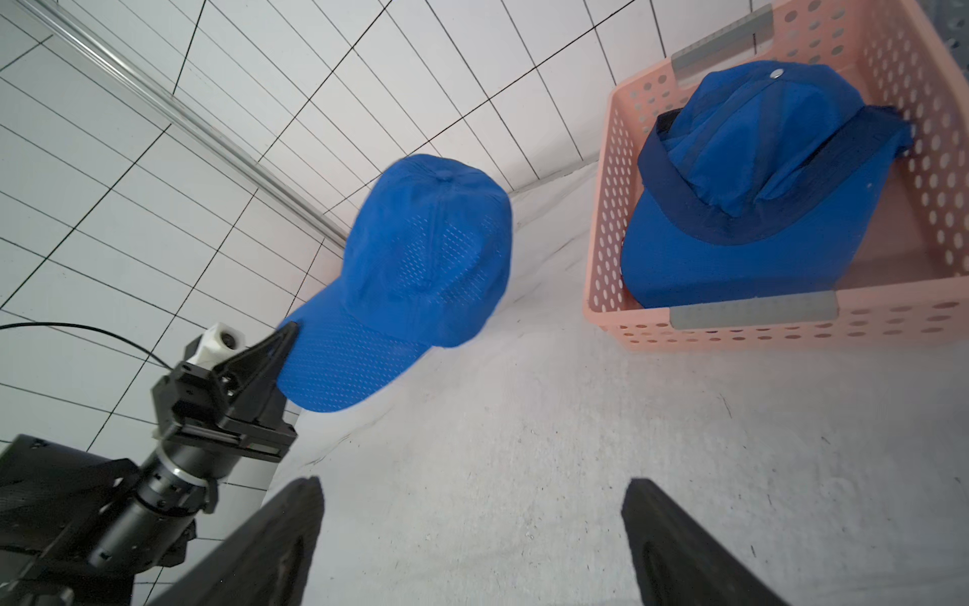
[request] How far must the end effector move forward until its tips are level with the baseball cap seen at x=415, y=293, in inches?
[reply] 6.0 in
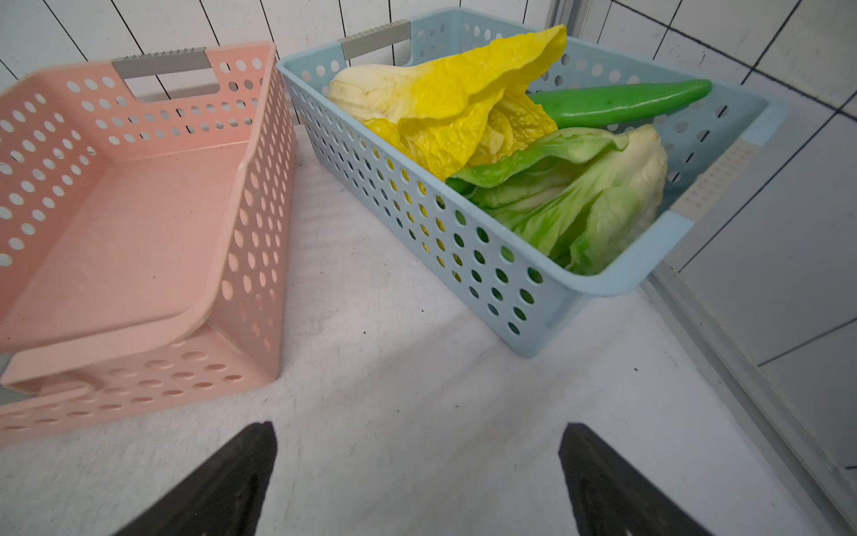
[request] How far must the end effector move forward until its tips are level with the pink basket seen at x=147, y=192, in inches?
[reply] 8.8 in
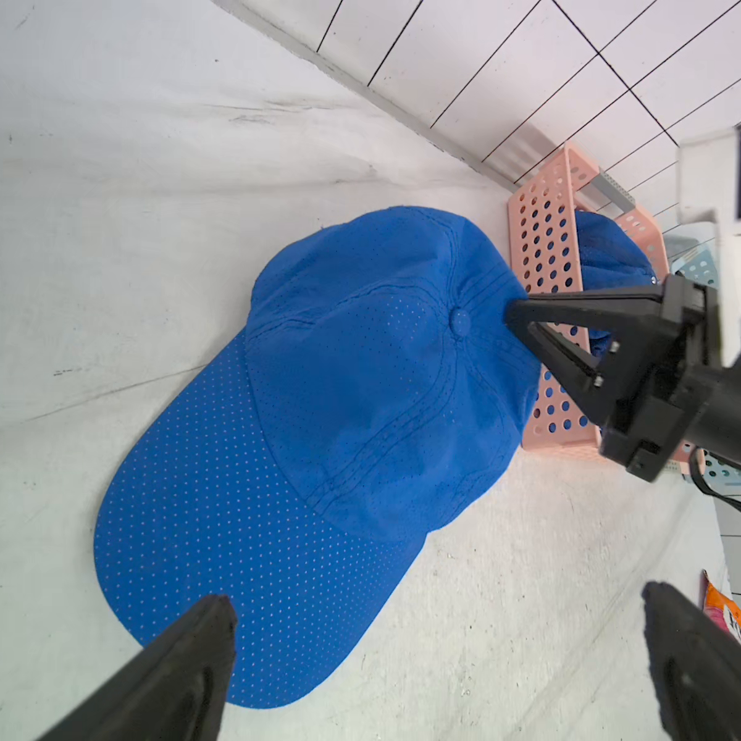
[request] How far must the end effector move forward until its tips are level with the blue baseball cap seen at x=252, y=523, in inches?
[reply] 3.9 in
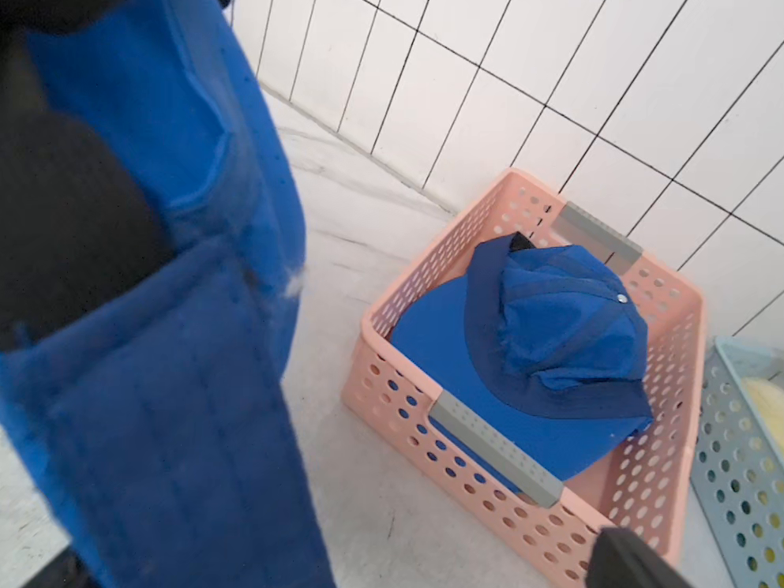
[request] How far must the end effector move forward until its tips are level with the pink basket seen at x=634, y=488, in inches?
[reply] 7.8 in
